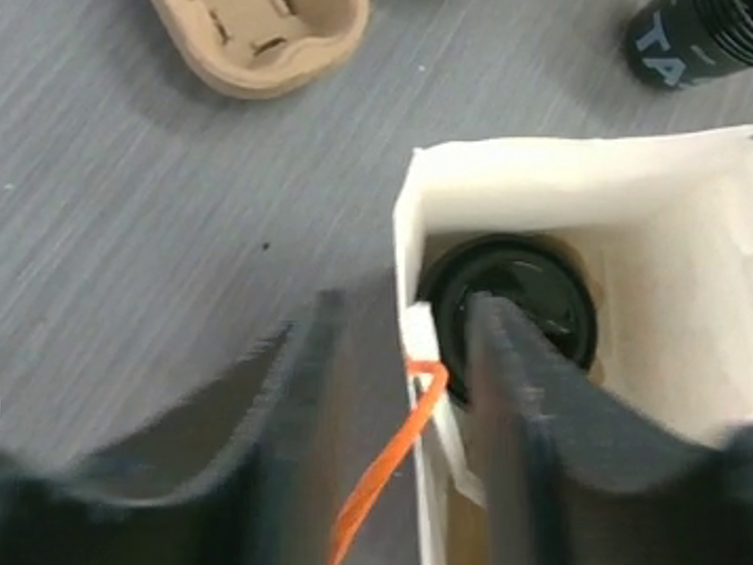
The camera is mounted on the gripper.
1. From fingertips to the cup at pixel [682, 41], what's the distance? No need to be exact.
Distance is 43 centimetres.
